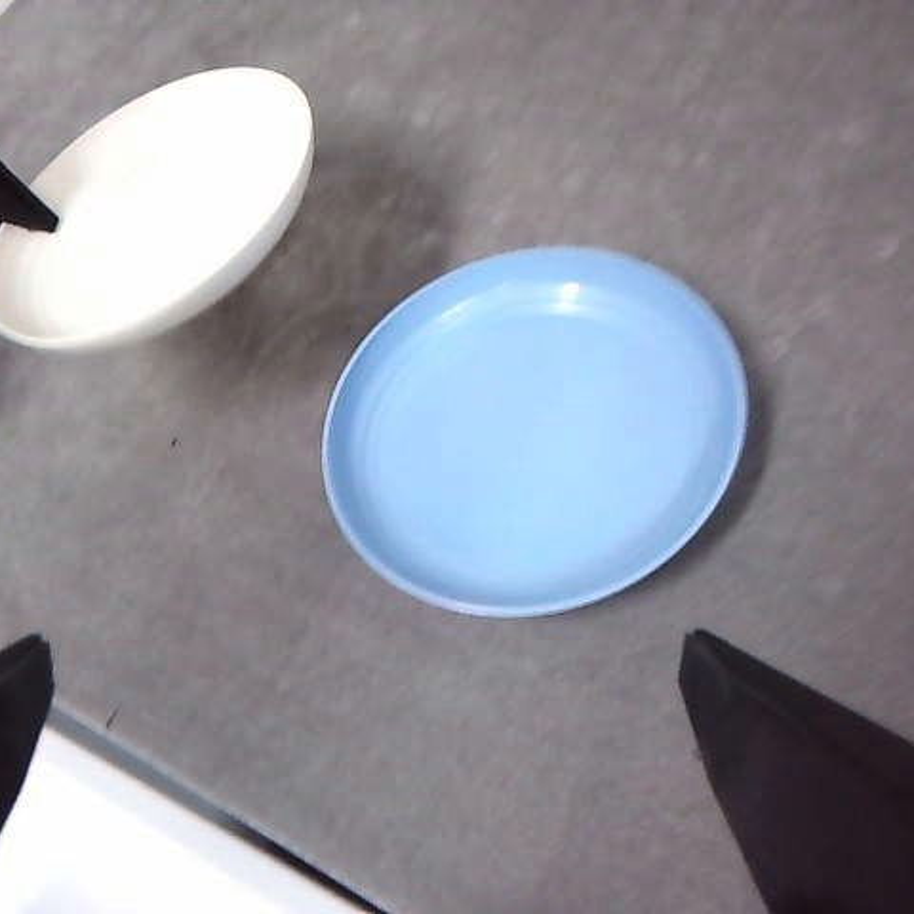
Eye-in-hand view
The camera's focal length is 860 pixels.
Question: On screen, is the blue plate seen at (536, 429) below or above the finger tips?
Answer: above

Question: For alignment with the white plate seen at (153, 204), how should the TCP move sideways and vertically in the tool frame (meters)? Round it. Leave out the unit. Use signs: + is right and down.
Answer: [-0.12, -0.03]

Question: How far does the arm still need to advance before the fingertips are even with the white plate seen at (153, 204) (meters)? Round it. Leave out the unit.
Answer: 0.39

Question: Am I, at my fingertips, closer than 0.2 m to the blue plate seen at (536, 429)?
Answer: no

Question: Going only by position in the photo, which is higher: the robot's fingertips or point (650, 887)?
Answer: the robot's fingertips

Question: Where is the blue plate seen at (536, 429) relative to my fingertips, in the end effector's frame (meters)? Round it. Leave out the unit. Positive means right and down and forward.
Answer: [0.08, 0.07, 0.29]

